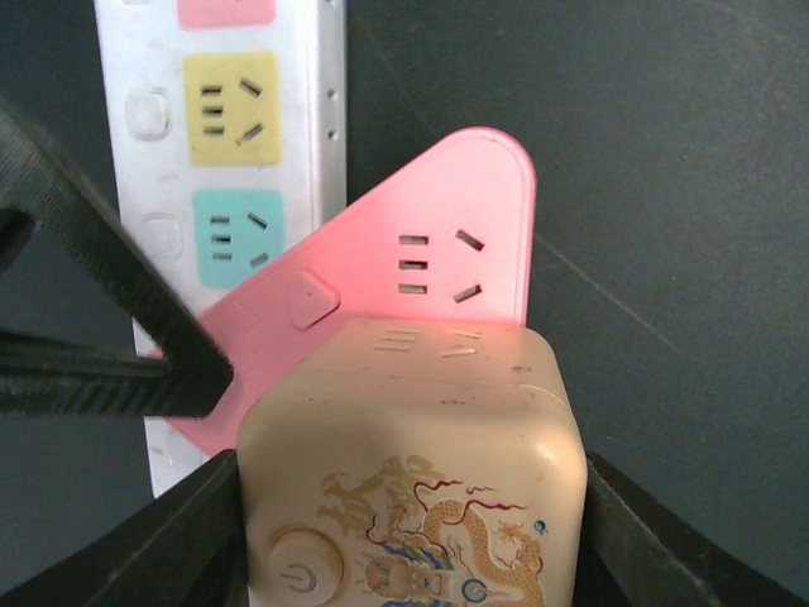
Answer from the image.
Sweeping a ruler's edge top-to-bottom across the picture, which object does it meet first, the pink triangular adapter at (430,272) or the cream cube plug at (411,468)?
The pink triangular adapter
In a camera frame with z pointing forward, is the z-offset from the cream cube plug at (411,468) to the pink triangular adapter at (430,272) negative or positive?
Positive
